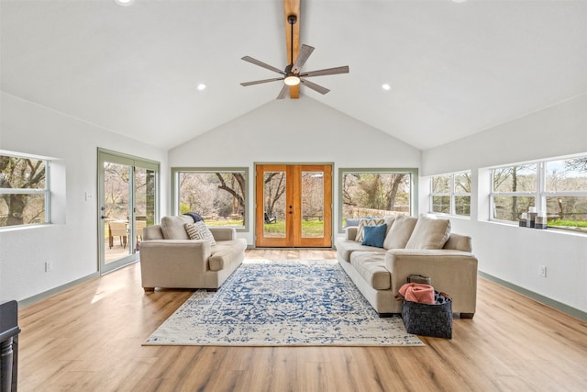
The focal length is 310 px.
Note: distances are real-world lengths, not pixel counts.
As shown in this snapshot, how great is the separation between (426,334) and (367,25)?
3.33m

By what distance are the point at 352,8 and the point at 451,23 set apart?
3.52 ft

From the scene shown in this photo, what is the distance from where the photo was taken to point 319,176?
7129 millimetres

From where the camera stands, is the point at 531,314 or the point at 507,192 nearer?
the point at 531,314

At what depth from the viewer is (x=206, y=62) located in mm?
4289

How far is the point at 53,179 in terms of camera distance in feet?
13.2

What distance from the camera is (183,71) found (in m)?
4.23

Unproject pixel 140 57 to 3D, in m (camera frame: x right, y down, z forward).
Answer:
(-1.76, -1.60, 3.54)

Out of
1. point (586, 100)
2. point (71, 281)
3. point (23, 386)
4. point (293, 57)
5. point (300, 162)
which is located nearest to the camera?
point (23, 386)

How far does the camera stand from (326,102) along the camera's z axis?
265 inches

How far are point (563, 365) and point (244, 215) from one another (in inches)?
233

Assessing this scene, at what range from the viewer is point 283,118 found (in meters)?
7.03

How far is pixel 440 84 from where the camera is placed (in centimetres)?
408

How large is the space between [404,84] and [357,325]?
3449mm

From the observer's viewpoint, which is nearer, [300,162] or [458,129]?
[458,129]

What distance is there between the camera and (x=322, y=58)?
492 cm

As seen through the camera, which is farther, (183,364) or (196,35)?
(196,35)

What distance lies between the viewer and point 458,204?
19.1ft

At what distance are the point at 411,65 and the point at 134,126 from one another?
4.38m

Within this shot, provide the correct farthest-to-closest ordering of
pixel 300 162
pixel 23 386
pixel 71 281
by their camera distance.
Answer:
1. pixel 300 162
2. pixel 71 281
3. pixel 23 386

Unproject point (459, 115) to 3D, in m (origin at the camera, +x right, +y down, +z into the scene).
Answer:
(2.51, -1.22, 4.64)

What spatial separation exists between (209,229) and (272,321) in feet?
8.85

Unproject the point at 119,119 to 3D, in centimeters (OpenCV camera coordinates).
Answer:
(-269, -118, 476)
